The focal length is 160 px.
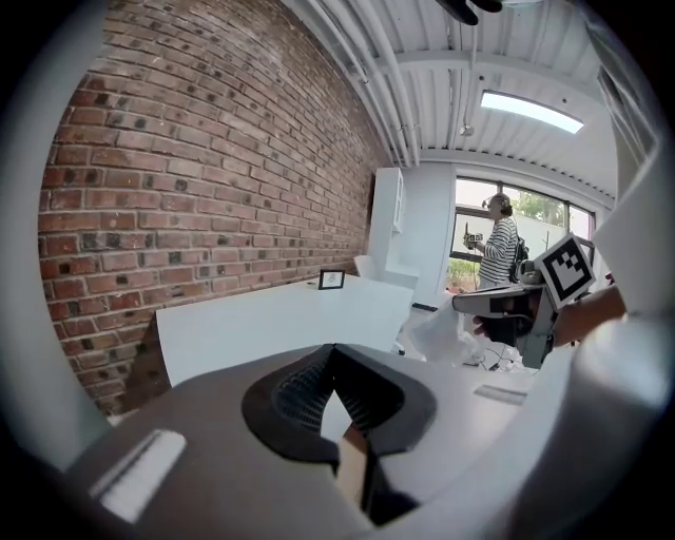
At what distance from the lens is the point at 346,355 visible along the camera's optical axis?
0.091m

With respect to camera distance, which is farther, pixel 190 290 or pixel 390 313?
pixel 390 313

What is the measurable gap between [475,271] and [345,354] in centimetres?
363.0

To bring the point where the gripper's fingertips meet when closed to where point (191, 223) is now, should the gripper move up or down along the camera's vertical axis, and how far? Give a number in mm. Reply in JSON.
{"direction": "up", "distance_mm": 198}

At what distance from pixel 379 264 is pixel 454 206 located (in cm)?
204.9

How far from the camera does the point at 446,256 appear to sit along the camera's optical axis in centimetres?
254.0

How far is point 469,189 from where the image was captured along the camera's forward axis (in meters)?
2.397

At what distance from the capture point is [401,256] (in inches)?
113.43

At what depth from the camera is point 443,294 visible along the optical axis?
2607mm

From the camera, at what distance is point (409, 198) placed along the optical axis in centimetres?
271.5

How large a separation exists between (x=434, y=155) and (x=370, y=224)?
207.8 centimetres

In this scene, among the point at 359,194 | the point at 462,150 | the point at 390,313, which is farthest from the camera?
the point at 462,150

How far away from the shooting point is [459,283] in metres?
2.658

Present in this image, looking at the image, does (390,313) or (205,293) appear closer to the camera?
(205,293)

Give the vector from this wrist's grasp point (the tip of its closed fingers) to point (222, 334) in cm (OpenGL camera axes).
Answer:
(-30.9, -13.0, -24.2)

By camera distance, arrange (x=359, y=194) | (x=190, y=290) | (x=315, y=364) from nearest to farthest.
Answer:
1. (x=315, y=364)
2. (x=190, y=290)
3. (x=359, y=194)

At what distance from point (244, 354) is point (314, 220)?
854 millimetres

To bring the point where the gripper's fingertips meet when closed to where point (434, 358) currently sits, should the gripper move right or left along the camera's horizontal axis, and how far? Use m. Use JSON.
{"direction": "right", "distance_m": 0.154}

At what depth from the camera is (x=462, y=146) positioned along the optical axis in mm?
1950

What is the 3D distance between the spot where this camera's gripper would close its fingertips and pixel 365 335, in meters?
0.403

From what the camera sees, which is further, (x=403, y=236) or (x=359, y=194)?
(x=403, y=236)

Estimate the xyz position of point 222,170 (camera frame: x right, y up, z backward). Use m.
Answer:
(-0.416, 0.352, -0.459)

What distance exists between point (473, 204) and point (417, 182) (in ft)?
3.954

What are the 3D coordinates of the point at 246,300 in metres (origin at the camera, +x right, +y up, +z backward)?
(-0.357, -0.136, -0.582)

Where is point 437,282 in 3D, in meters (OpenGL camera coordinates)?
(1.886, -0.298, -2.649)

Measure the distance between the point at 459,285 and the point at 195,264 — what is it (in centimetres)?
368.6

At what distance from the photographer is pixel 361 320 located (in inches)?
22.30
